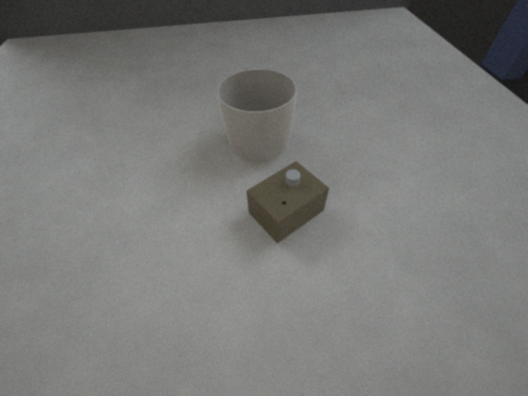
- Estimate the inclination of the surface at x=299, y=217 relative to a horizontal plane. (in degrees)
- about 90°
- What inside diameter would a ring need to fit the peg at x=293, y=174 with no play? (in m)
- about 0.013 metres
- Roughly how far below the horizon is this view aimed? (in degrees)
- about 52°
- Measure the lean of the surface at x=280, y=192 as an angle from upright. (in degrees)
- about 90°
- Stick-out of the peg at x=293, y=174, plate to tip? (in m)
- about 0.009 metres
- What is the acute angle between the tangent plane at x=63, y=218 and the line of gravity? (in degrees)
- about 90°
